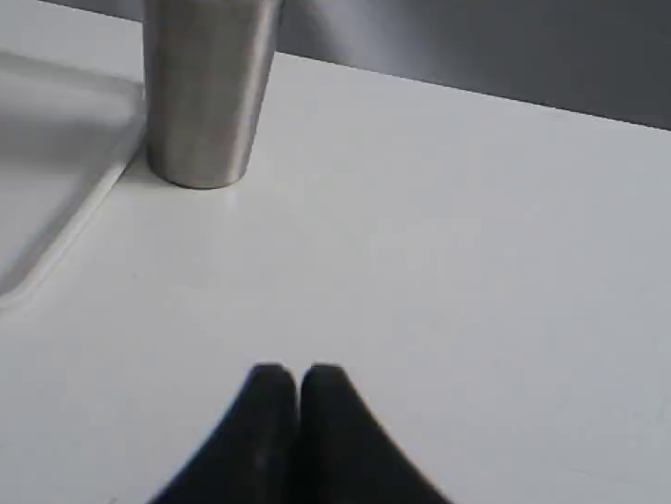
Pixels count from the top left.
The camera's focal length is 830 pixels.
Which of these two is further from the camera: the point at (431, 131), the point at (310, 43)?
[A] the point at (431, 131) [B] the point at (310, 43)
=> [B] the point at (310, 43)
Depth to the point at (428, 272), please.
[A] 47.6 cm [B] 30.9 cm [C] 20.0 cm
=> [A] 47.6 cm
Next, the distance between the point at (416, 178) and the point at (476, 25).
[A] 44.4 cm [B] 74.0 cm
=> [B] 74.0 cm
Check whether the distance from the camera to the point at (465, 325) is below 20 cm.
[A] Yes [B] No
=> [B] No
Does the point at (469, 56) or the point at (416, 178) sit farther from the camera?
[A] the point at (469, 56) [B] the point at (416, 178)
=> [A] the point at (469, 56)
How much is the distance from the point at (465, 325) to the point at (431, 131)?
[A] 12.8 cm [B] 23.6 cm [C] 79.5 cm [D] 43.3 cm
=> [B] 23.6 cm
How far away does the point at (476, 25) sit from the point where this was shot?
[A] 254.4 cm [B] 123.3 cm
=> [B] 123.3 cm
Can you estimate how far the point at (310, 43) is from the point at (469, 56)?
[A] 17.2 cm [B] 24.1 cm [C] 12.3 cm [D] 8.8 cm
=> [B] 24.1 cm
